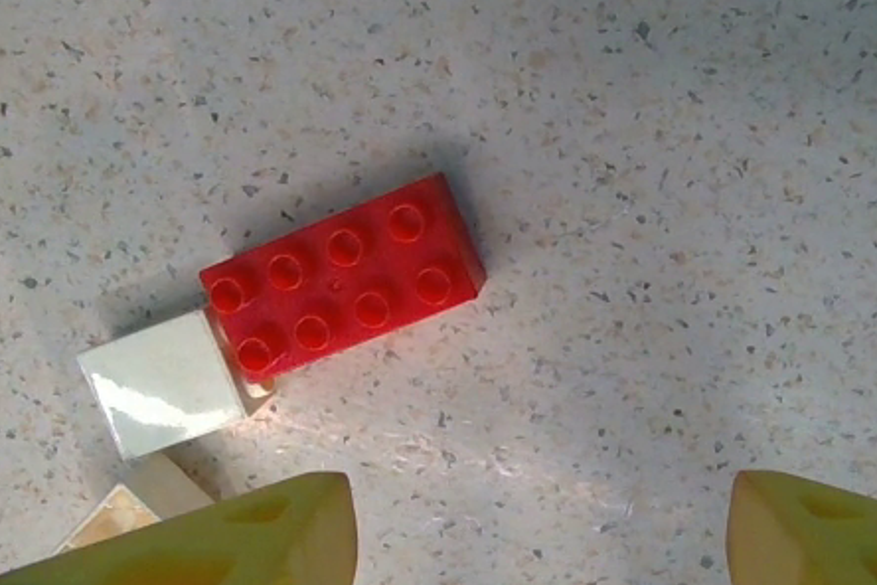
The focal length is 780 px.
From the camera's viewpoint, would 'go right of the cream lego at 159,382' be a good hint for finding the red lego at 344,275? Format: JSON
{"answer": "yes"}
Splitting the image with a vertical line between the cream lego at 159,382 and the red lego at 344,275, is the cream lego at 159,382 in the left or right part? Format: JSON
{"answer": "left"}
